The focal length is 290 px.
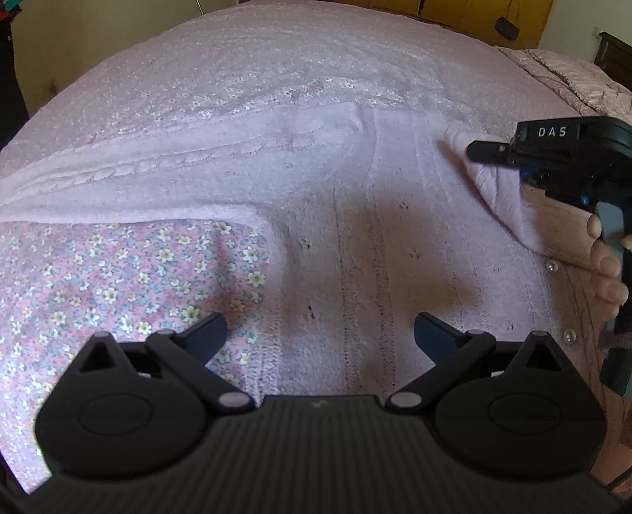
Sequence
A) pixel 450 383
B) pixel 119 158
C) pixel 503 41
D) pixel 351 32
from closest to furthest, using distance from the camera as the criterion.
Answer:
pixel 450 383 < pixel 119 158 < pixel 351 32 < pixel 503 41

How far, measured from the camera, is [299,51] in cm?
45.0

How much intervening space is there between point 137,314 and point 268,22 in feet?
2.606

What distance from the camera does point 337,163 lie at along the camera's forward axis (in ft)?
0.837

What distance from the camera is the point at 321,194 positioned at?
22.9 cm

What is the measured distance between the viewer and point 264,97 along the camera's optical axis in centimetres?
32.0

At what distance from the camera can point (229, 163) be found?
244 millimetres

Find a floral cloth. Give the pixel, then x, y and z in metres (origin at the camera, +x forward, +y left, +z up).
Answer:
(118, 276), at (0.170, 0.142, -0.021)

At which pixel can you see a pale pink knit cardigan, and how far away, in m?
(375,257), 0.201 m

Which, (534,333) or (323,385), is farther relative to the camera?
(323,385)

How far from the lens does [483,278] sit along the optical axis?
200 millimetres

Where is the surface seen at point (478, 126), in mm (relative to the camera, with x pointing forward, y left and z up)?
(355, -228, 173)

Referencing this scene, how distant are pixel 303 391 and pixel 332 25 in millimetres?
854

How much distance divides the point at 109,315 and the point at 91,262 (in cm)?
5.1

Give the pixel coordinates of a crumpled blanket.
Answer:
(572,79)

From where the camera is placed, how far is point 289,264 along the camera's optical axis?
190 millimetres

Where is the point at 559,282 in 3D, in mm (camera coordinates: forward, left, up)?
(205, -222, -33)

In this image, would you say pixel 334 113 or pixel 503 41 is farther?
pixel 503 41

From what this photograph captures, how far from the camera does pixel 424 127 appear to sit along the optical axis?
0.319 m

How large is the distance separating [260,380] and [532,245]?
253 mm
